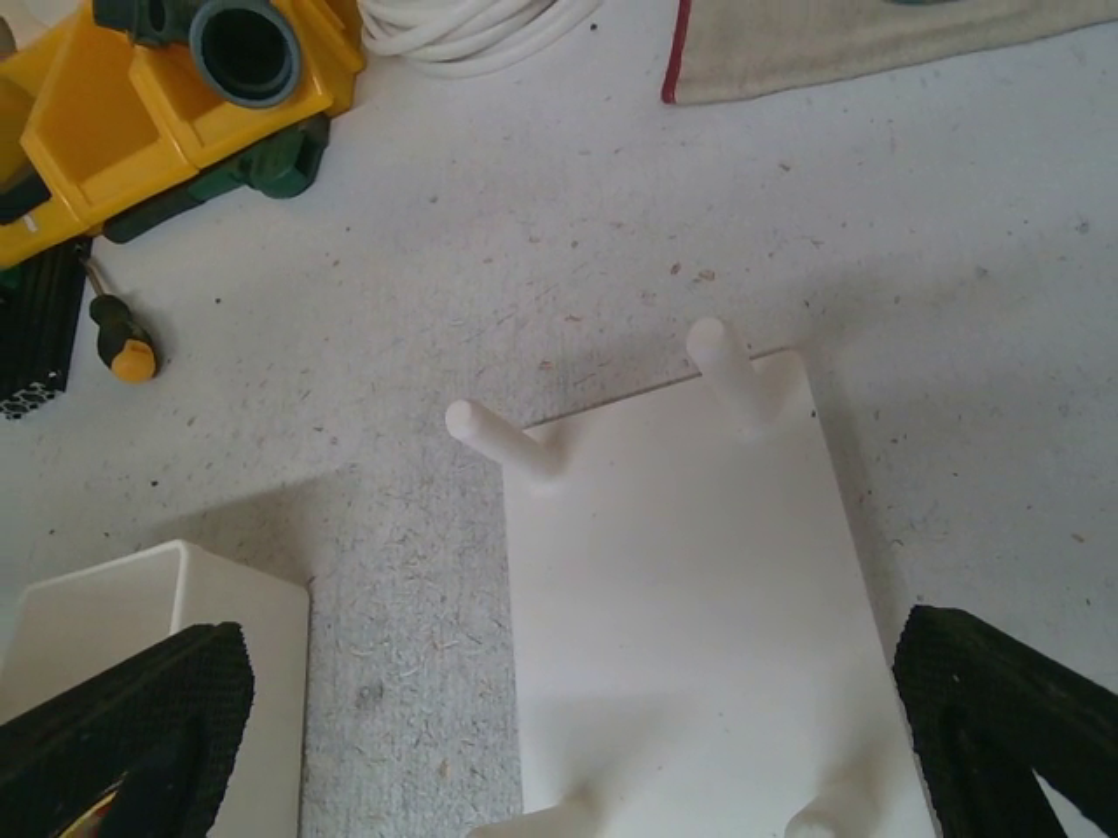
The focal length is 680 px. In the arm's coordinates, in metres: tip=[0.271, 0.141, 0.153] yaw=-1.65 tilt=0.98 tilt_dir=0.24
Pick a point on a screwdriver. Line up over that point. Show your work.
Screwdriver: at (126, 348)
Where the gripper would land: (753, 693)
Error right in the picture ≈ -0.354 m
Error up in the picture ≈ 0.205 m
Picture right, in the arm's axes = (cos(yaw), sin(yaw)) = (cos(-1.65), sin(-1.65)) = (-0.079, -0.997)
Picture up, in the arm's axes = (-sin(yaw), cos(yaw)) = (0.997, -0.079)
Move = error right × picture right + error up × picture up = -0.354 × (-0.079, -0.997) + 0.205 × (0.997, -0.079) = (0.232, 0.337) m
Goal = tip + move = (0.271, 0.141) + (0.232, 0.337) = (0.503, 0.478) m
Length of the move = √(0.232² + 0.337²) = 0.409 m
Lined up before moving (within 0.02 m)? 0.409 ≥ 0.02, so no
